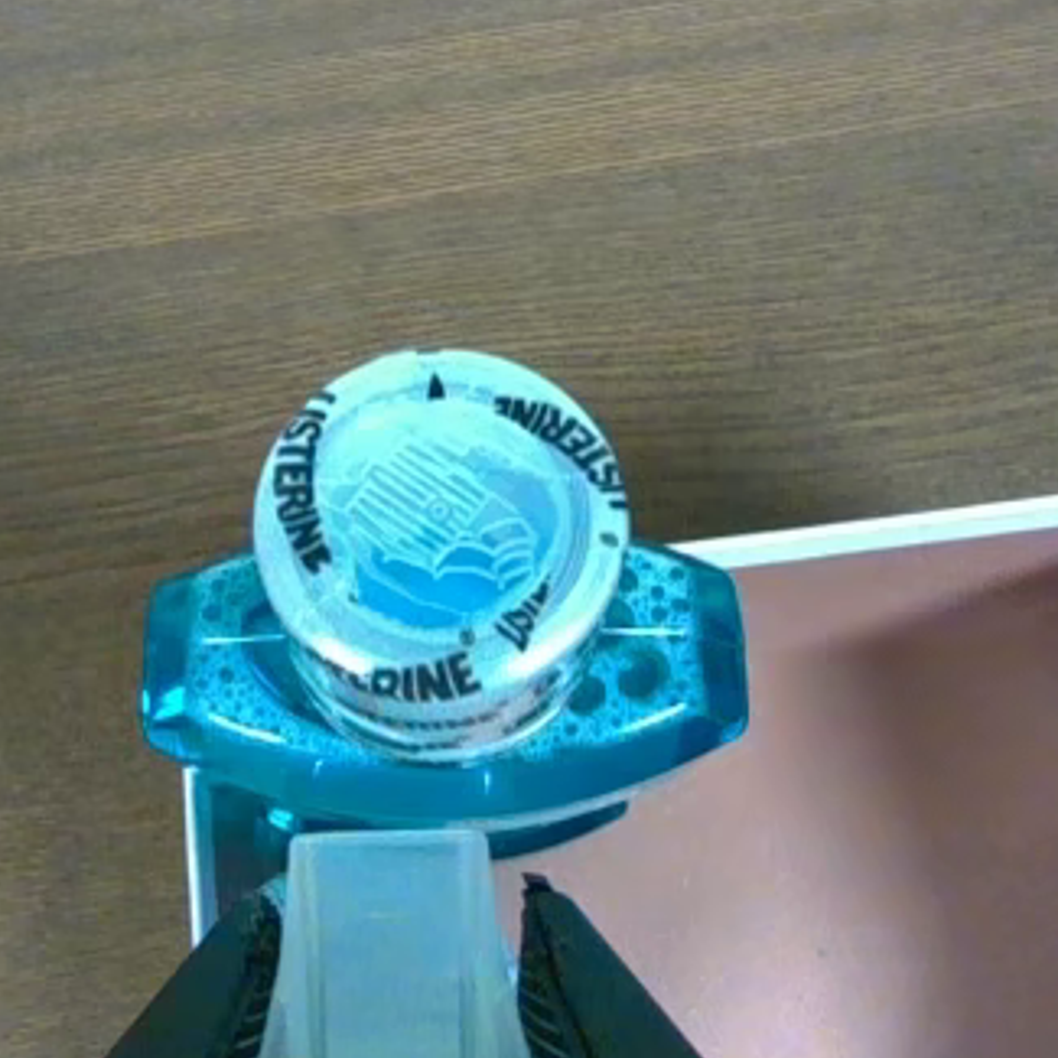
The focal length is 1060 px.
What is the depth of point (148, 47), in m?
0.336
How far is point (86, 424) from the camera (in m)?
0.292
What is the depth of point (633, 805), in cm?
25.0
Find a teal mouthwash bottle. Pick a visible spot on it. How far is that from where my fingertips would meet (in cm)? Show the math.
Where the fingertips would meet: pixel (402, 948), depth ≈ 9.5 cm
Teal mouthwash bottle: pixel (457, 665), depth ≈ 8.6 cm
Ahead = object depth - fingertip depth = 8.6 - 9.5 = -0.9 cm
Right of the fingertips ≈ 0.5 cm
Down from the fingertips ≈ -2.6 cm
Straight-line distance = sqrt(ahead^2 + right^2 + down^2) = sqrt((-0.9)^2 + 0.5^2 + (-2.6)^2) = 2.8 cm
